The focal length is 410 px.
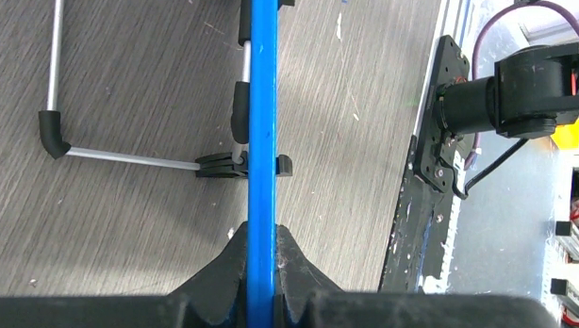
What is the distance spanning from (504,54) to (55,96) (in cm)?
68.1

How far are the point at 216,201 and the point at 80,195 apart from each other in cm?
9.3

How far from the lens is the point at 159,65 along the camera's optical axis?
0.27 meters

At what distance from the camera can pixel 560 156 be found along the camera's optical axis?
867mm

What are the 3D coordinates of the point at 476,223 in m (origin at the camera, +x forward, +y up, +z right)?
(0.578, -0.084, 0.261)

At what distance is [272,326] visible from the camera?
8.3cm

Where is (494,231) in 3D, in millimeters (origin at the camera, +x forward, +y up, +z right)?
(616, -101, 305)

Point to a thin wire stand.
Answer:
(55,57)

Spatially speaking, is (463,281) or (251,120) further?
(463,281)

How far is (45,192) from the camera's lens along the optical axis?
21.7cm

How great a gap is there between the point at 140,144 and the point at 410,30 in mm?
372

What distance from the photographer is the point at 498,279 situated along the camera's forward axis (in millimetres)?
614

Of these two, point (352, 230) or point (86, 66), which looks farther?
point (352, 230)

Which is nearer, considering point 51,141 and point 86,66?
point 51,141

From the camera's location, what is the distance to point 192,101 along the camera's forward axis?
0.29m

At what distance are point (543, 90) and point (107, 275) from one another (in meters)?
0.42

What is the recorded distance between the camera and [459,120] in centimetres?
49.4

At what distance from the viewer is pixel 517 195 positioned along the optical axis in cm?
68.8
